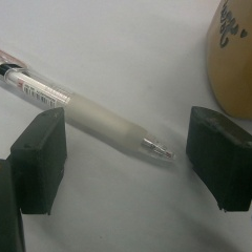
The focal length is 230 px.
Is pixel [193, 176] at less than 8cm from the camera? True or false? False.
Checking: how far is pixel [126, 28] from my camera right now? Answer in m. 0.146m.
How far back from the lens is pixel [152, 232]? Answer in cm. 9.3cm.
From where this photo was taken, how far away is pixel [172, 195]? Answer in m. 0.100m.
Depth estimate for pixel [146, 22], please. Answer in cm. 15.0cm.
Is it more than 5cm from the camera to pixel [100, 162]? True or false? True.
